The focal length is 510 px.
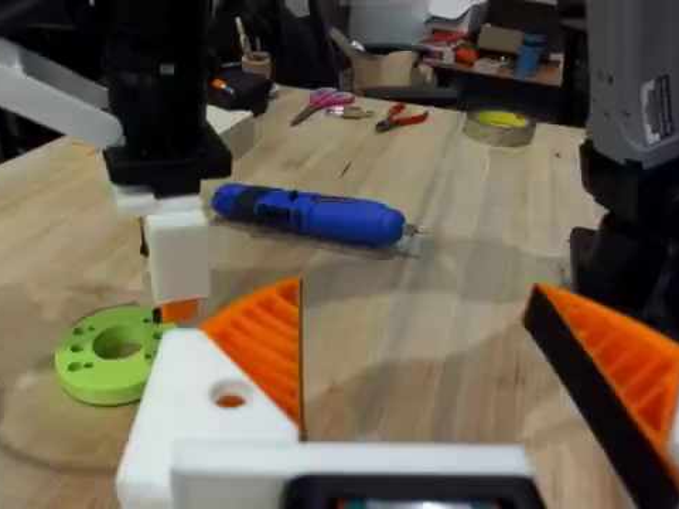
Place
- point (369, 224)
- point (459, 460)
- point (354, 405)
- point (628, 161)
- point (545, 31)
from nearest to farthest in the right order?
1. point (459, 460)
2. point (354, 405)
3. point (628, 161)
4. point (369, 224)
5. point (545, 31)

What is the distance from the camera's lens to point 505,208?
63.3cm

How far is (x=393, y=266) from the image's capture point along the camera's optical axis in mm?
511

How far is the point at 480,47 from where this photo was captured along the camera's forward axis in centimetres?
210.9

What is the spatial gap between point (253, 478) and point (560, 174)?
2.363 feet

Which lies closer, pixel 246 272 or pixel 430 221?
pixel 246 272

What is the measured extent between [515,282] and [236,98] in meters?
0.490

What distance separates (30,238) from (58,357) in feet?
0.720

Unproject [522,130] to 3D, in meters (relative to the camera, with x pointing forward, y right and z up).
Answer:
(0.809, 0.275, 0.187)

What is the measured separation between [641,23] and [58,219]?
0.546 m

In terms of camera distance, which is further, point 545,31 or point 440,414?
point 545,31

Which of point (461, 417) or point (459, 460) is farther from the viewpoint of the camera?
point (461, 417)

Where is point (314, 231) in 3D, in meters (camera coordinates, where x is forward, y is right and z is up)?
(0.529, -0.026, 0.024)

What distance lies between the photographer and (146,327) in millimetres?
379

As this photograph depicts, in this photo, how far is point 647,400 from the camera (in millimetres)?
180

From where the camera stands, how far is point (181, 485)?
0.105 meters

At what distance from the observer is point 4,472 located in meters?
0.292

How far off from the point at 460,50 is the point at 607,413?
207.3cm

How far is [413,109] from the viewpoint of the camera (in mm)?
933

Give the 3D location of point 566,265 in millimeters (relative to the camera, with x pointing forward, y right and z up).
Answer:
(537, 225, -11)

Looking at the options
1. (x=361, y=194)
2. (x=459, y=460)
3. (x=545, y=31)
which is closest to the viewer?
(x=459, y=460)

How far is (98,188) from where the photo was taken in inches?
23.88

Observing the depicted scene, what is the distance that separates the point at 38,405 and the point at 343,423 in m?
0.208
